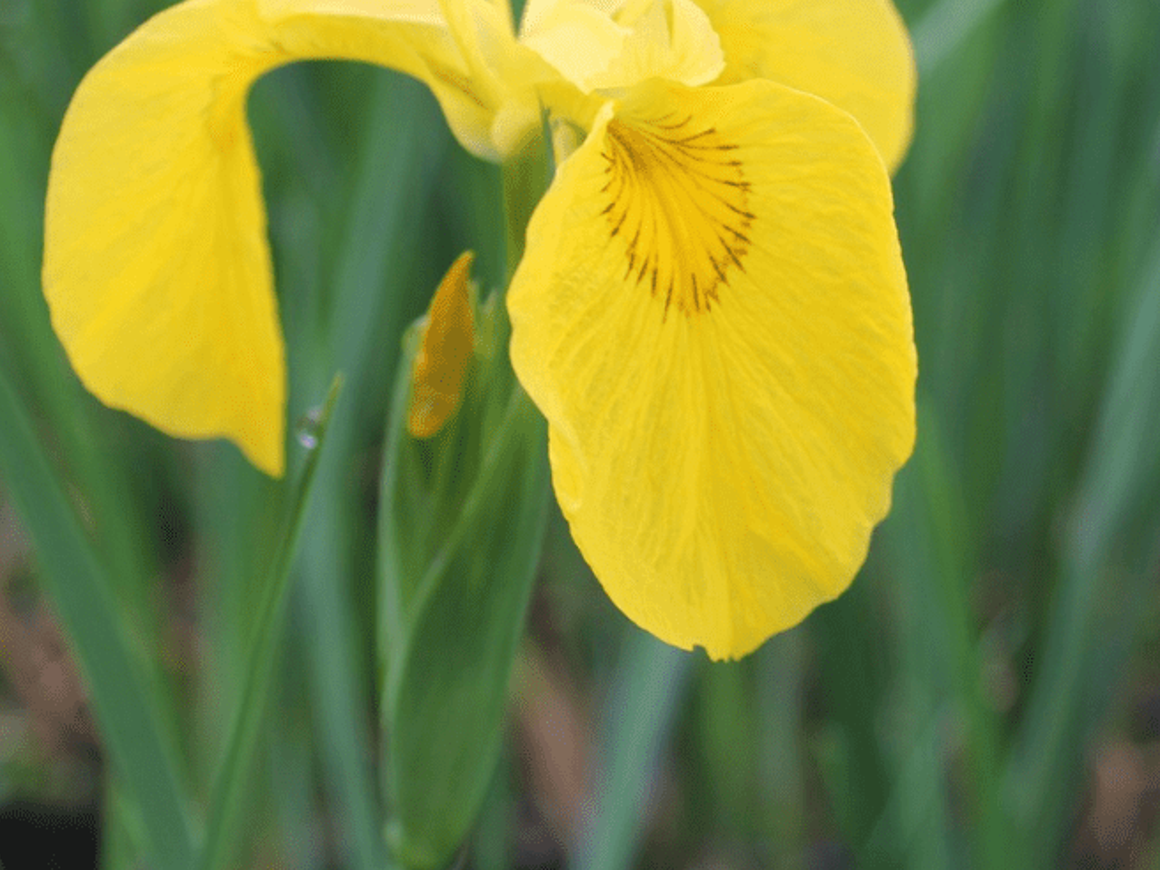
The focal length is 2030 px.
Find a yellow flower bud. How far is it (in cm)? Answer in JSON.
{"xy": [442, 354], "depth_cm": 20.2}
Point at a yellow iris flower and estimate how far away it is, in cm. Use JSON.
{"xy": [623, 259], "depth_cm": 18.9}
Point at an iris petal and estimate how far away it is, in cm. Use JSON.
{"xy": [717, 352], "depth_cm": 19.0}
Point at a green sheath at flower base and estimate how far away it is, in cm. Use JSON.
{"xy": [451, 587], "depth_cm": 20.8}
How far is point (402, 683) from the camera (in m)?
0.211
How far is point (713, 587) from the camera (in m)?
0.186
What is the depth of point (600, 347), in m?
0.184
